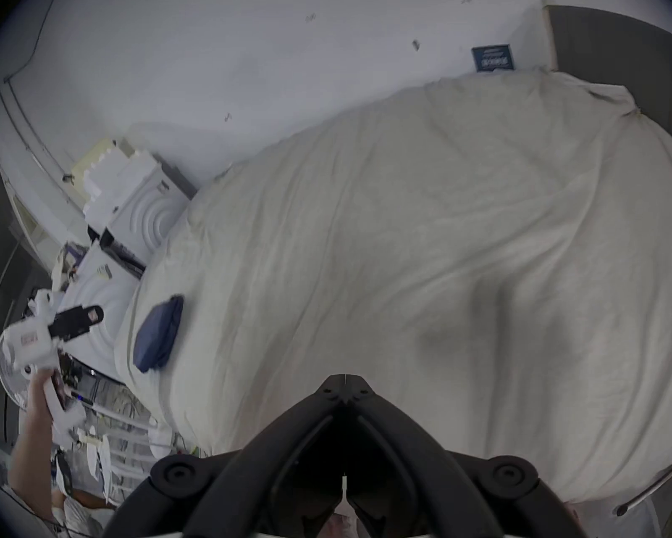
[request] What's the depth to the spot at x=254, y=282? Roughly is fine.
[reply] 432 mm, roughly.
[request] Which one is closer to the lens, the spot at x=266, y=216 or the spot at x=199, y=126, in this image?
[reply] The spot at x=266, y=216 is nearer.
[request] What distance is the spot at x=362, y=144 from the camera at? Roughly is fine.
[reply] Estimated at 557 mm.
